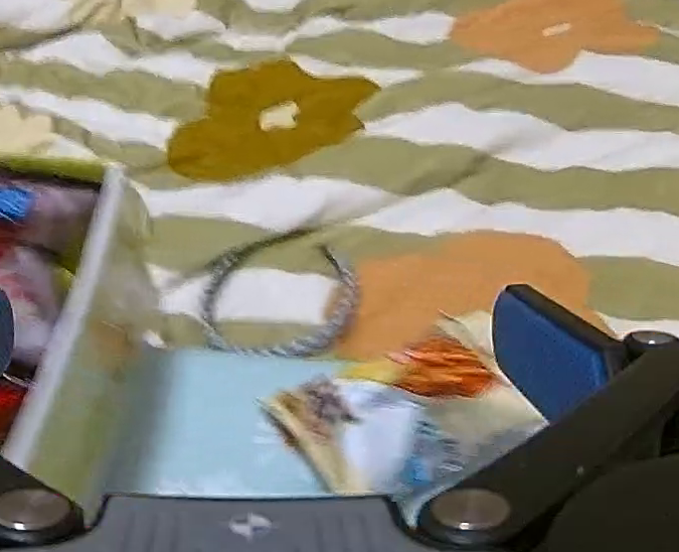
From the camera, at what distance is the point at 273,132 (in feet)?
2.85

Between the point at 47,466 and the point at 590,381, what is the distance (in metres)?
0.26

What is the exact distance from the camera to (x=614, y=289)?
69.0 centimetres

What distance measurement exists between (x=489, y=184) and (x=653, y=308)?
0.755ft

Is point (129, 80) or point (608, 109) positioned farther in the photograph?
point (129, 80)

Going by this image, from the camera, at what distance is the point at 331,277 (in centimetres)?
73.2

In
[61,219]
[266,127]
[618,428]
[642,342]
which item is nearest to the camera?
[618,428]

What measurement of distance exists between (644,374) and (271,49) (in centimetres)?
96.4

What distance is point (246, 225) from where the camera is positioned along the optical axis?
0.77 meters

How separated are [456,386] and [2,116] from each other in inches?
31.03

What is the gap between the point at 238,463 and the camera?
408 millimetres

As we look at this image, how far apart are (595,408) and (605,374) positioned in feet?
0.08

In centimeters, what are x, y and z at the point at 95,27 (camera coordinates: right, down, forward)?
(-36.0, -36.1, 102.1)

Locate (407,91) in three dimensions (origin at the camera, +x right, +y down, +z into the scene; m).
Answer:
(0.083, -0.217, 0.872)

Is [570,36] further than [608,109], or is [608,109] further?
[570,36]

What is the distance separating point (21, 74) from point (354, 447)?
0.88 metres

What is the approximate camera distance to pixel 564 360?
0.377 ft

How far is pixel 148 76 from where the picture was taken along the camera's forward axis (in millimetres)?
960

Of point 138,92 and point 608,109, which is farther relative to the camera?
point 138,92

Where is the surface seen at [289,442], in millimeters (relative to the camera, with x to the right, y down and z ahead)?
(-26, 94, 414)

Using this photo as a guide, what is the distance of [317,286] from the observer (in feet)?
2.38

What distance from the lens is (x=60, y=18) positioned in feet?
3.37

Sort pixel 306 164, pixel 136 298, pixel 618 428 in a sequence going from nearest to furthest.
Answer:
pixel 618 428 → pixel 136 298 → pixel 306 164
